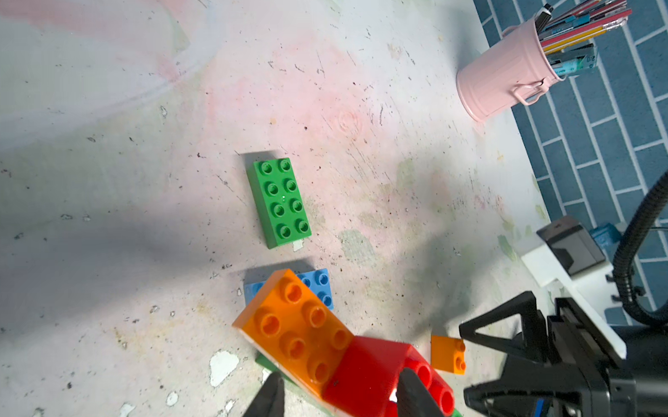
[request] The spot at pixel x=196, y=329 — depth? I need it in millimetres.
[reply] 191 millimetres
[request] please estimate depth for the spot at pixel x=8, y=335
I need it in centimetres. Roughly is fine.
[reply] 15 centimetres
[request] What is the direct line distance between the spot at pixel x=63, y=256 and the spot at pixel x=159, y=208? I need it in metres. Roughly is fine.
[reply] 0.05 metres
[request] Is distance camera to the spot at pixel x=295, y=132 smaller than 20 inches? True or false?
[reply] true
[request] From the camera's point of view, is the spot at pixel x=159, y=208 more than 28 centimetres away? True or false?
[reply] false
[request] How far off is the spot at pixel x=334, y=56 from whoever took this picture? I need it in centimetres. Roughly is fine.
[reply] 32 centimetres
